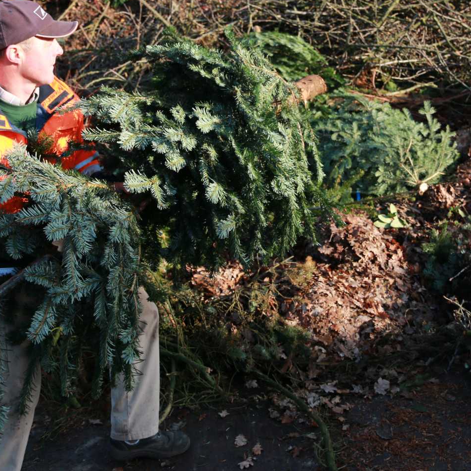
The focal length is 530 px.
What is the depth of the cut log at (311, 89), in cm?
319.1
